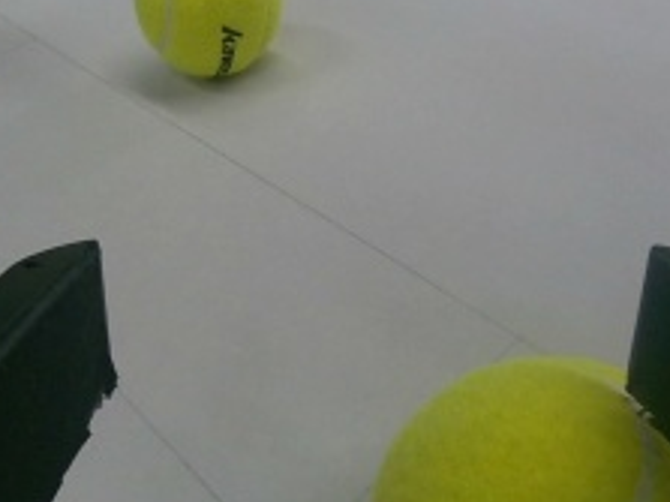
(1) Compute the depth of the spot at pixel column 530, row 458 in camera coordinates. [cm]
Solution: roughly 10.1 centimetres
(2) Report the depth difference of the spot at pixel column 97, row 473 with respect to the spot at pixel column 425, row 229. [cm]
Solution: roughly -6.1 centimetres
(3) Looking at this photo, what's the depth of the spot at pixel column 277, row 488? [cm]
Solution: roughly 16.4 centimetres
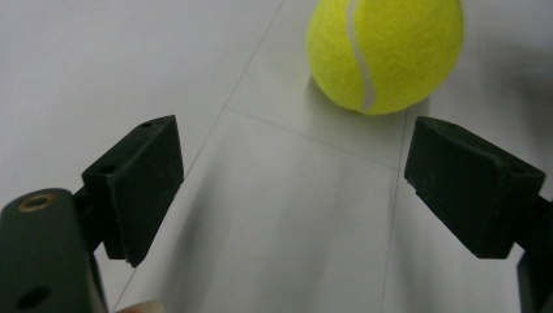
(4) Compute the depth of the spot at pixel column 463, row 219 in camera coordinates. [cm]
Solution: roughly 7.7 centimetres
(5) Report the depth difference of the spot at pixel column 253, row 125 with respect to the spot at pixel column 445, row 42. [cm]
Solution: roughly 3.5 centimetres
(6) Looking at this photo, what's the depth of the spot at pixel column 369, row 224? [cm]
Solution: roughly 12.5 centimetres
